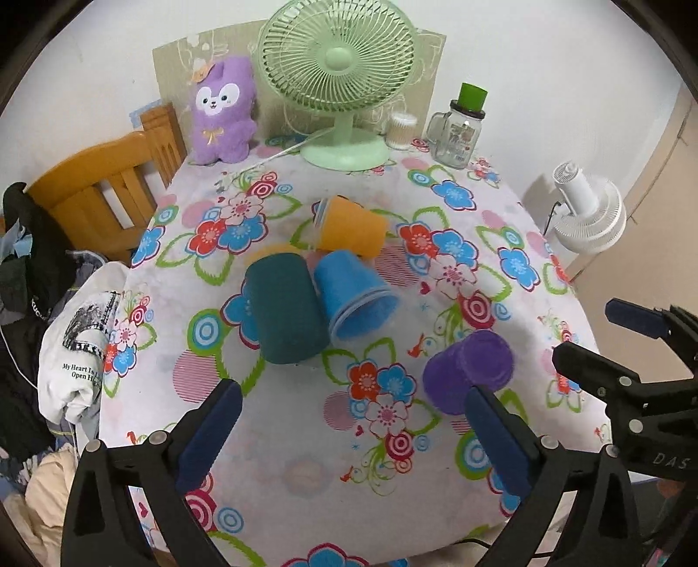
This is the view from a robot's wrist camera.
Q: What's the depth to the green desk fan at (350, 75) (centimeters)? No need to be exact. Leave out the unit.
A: 26
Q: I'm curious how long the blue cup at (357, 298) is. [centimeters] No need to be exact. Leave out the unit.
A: 9
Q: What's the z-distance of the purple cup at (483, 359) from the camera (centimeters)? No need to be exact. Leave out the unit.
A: 19
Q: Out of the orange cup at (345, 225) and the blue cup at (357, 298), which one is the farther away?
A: orange cup
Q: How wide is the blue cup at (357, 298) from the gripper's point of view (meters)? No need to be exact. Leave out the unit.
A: 0.06
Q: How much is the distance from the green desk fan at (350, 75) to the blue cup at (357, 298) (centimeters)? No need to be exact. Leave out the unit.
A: 30
